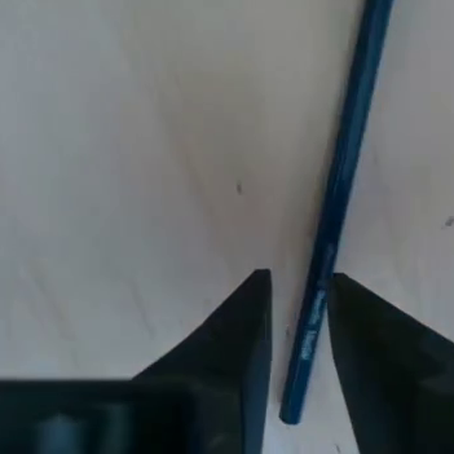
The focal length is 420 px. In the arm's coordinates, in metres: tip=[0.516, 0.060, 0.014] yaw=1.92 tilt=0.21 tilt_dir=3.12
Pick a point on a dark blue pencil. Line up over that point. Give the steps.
Dark blue pencil: at (336, 194)
Going straight down, the gripper lands at: (296, 278)
Error right in the picture ≈ 0.010 m
Error up in the picture ≈ 0.024 m
Picture right, in the arm's axes = (cos(yaw), sin(yaw)) = (cos(1.92), sin(1.92)) = (-0.342, 0.940)
Picture up, in the arm's axes = (-sin(yaw), cos(yaw)) = (-0.940, -0.342)
Move = error right * picture right + error up * picture up = 0.010 * (-0.342, 0.940) + 0.024 * (-0.940, -0.342) = (-0.026, 0.001) m
Target = tip + move = (0.516, 0.060) + (-0.026, 0.001) = (0.490, 0.061) m
Length of the move = sqrt((-0.026)^2 + 0.001^2) = 0.026 m
Already lined up (within 0.02 m)? 0.026 >= 0.02, so no
